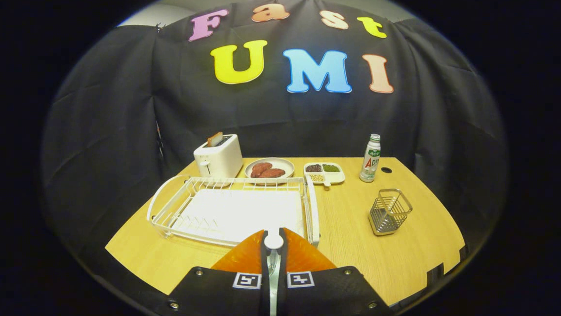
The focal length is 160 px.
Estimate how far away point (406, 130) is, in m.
0.738
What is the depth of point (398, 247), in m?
0.243
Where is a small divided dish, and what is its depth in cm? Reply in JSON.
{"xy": [325, 174], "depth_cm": 58.1}
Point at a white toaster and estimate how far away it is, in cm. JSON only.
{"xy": [218, 157], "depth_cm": 51.7}
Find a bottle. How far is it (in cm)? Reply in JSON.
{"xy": [371, 158], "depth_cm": 47.9}
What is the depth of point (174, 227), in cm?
35.7
